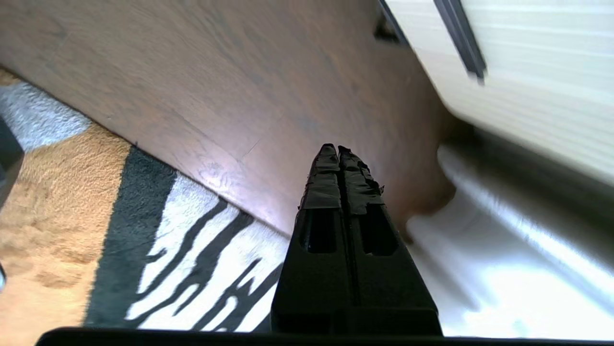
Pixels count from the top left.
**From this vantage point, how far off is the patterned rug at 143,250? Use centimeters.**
63.3 centimeters.

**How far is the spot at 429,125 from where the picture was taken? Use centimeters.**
75.1 centimeters.

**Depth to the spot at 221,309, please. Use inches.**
30.7 inches.

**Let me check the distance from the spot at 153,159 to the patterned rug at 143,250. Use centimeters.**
20.6 centimeters.

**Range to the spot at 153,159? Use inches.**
22.0 inches.

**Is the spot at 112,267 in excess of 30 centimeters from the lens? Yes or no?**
Yes.

